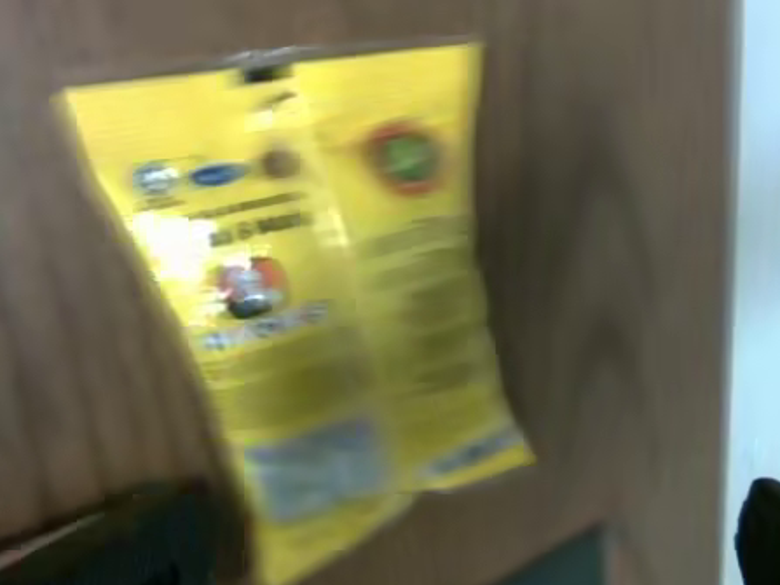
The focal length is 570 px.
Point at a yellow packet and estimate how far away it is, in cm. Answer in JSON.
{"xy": [198, 147], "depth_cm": 15.8}
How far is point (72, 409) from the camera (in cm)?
17.1
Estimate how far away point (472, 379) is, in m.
0.20
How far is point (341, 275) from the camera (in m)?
0.17
